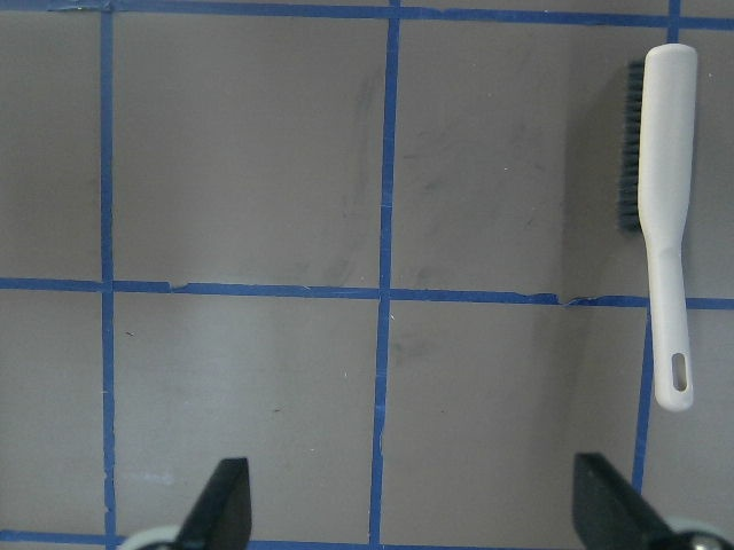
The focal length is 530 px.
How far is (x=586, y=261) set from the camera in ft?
1.52

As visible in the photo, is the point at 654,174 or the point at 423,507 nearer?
the point at 654,174

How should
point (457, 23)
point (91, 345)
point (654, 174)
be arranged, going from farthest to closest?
point (91, 345) > point (457, 23) > point (654, 174)

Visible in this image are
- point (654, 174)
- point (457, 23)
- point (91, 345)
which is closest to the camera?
point (654, 174)

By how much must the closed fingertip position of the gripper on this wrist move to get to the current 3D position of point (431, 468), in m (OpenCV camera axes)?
(0.045, 0.117, 0.324)

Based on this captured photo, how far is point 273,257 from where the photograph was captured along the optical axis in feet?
1.52

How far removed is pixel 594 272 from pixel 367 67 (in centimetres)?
26.4

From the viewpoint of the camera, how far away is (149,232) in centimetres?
46.2

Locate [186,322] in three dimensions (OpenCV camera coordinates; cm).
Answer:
(-16.1, 4.0, 47.1)

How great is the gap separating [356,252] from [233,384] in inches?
6.36

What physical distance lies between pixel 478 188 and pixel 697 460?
12.59 inches

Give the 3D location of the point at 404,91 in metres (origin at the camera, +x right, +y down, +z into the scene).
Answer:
(0.030, -0.157, 0.450)

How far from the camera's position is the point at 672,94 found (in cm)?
39.9

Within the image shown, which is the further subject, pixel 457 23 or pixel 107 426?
pixel 107 426

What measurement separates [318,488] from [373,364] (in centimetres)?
12.6

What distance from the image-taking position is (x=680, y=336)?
1.290 ft

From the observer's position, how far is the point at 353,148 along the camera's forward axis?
0.46 m

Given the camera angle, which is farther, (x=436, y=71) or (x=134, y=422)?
(x=134, y=422)

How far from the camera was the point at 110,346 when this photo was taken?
1.552 feet

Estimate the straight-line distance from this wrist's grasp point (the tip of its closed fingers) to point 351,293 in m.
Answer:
0.31

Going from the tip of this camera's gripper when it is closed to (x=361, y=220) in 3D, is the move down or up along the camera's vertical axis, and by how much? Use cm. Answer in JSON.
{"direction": "up", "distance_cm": 10.7}

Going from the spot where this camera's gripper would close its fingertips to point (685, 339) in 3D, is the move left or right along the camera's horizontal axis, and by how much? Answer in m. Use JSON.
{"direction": "right", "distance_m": 0.222}

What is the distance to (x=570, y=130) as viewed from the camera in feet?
1.49

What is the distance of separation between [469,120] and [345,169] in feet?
0.37

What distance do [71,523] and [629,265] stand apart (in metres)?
0.56

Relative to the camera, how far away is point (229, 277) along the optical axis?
1.531 feet

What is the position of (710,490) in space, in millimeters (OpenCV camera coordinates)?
(315, 197, 487)
